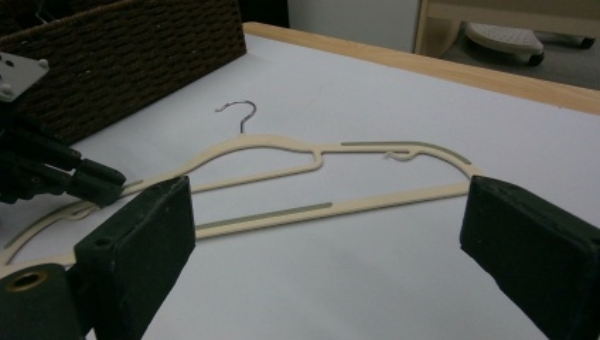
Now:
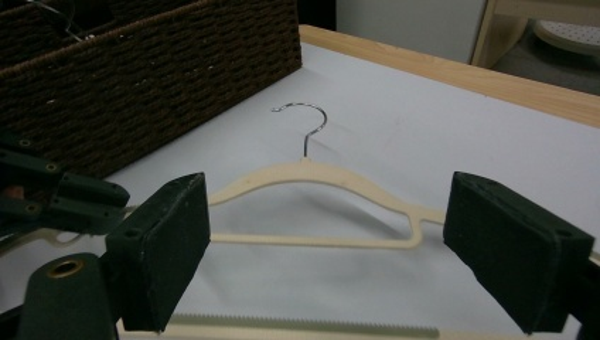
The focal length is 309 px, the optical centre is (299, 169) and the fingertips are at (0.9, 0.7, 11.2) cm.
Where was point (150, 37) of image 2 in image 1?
[111, 20]
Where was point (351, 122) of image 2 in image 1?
[284, 91]
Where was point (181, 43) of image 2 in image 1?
[138, 27]
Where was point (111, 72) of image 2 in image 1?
[78, 49]
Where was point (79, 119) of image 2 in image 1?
[52, 88]
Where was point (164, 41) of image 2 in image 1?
[124, 25]
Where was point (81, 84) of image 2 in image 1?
[52, 57]
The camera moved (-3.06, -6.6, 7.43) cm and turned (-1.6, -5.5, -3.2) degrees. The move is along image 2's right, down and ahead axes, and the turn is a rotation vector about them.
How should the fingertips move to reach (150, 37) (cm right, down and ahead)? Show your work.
Match in image 1: (111, 20)
Lens distortion: small
Without the rotation = (111, 20) rotated by (1.6, 5.5, 3.2) degrees = (156, 8)
Parallax in y = 8 - 37 = -29 px
Pixels from centre = 8 - 169 = -161 px
Depth = (focal length * move down - pixels from centre * move ahead) / parallax = (309 * (-6.6) - (-161) * 7.43) / (-29) = (-2039.4 - (-1196.23)) / (-29) = -843.17 / (-29) = 29.1 cm
Right of the camera ~ -14.1 cm
Down from the camera ~ -12.5 cm
Offset = (right, down, depth) - fingertips = (-14.1, -12.5, 29.1) - (0.9, 0.7, 11.2) = (-15.0, -13.2, 17.9) cm
Between the fingers? no
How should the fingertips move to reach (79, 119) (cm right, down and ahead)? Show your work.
Match in image 1: (52, 88)
Lens distortion: small
Without the rotation = (52, 88) rotated by (1.6, 5.5, 3.2) degrees = (100, 72)
Parallax in y = 72 - 119 = -47 px
Pixels from centre = 72 - 169 = -97 px
Depth = (focal length * move down - pixels from centre * move ahead) / parallax = (309 * (-6.6) - (-97) * 7.43) / (-47) = (-2039.4 - (-720.71)) / (-47) = -1318.69 / (-47) = 28.1 cm
Right of the camera ~ -20.2 cm
Down from the camera ~ -4.6 cm
Offset = (right, down, depth) - fingertips = (-20.2, -4.6, 28.1) - (0.9, 0.7, 11.2) = (-21.1, -5.3, 16.9) cm
Between the fingers? no
